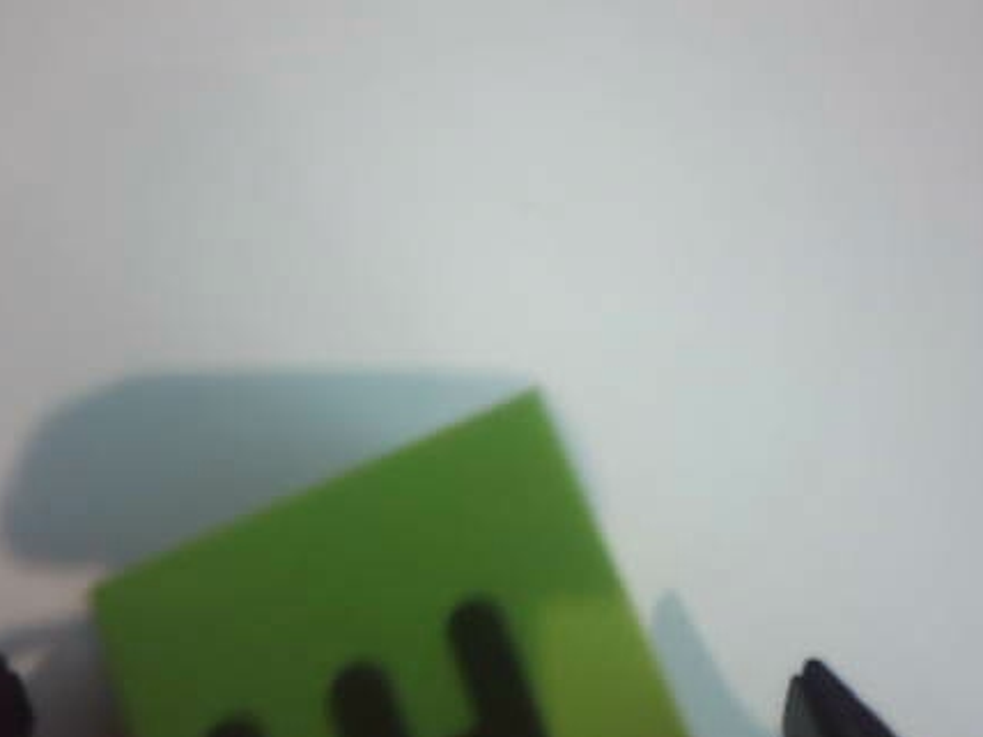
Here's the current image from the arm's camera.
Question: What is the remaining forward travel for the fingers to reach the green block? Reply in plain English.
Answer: About 0.8 centimetres, forward only.

